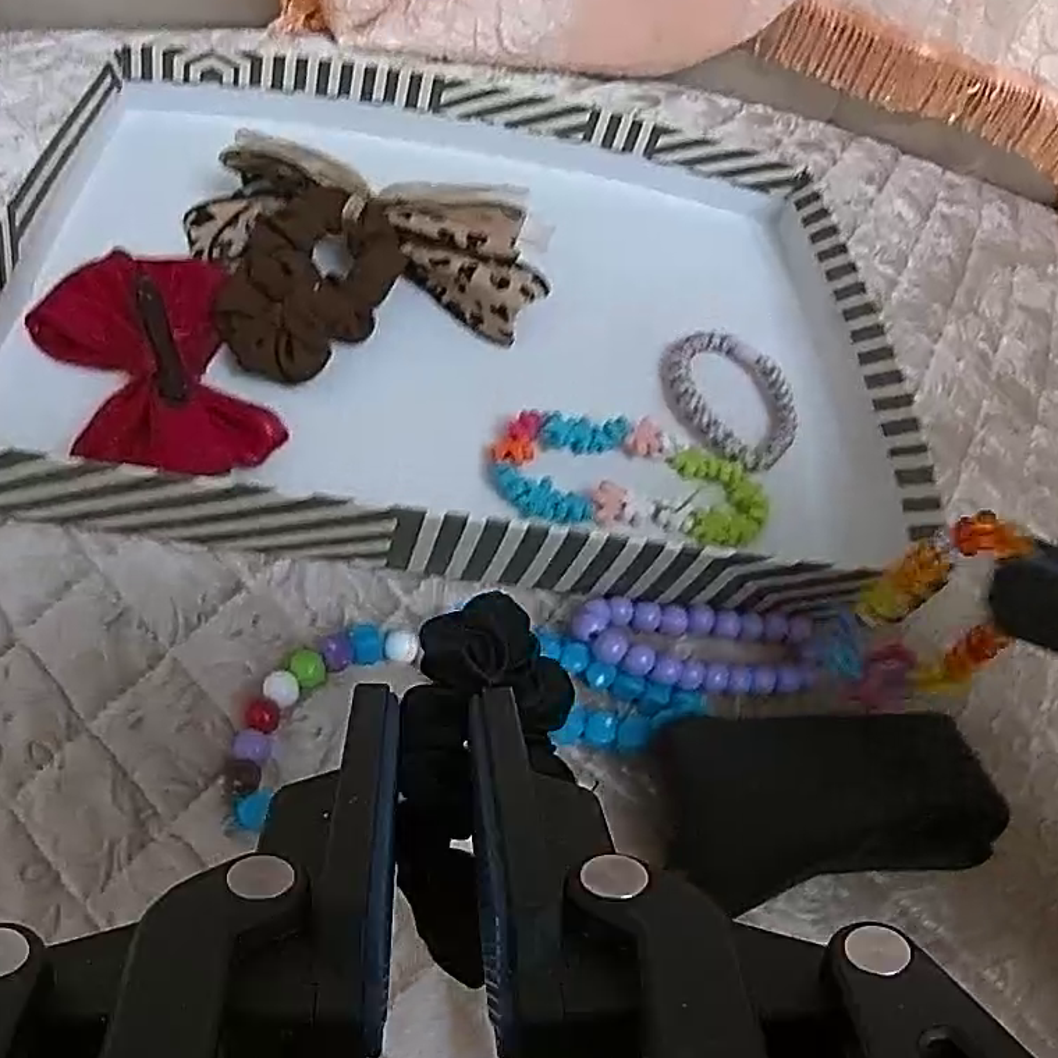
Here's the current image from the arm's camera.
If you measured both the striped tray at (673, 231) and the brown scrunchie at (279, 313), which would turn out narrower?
The brown scrunchie
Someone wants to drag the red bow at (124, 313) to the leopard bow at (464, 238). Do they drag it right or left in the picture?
Right
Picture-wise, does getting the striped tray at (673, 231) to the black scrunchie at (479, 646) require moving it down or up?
Down
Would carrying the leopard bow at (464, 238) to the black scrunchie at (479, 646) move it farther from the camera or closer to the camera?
Closer
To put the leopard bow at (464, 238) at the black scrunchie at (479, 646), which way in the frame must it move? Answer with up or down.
Down
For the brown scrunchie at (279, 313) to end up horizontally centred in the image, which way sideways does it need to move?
Right
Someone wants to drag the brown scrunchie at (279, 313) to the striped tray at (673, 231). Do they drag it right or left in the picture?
Right
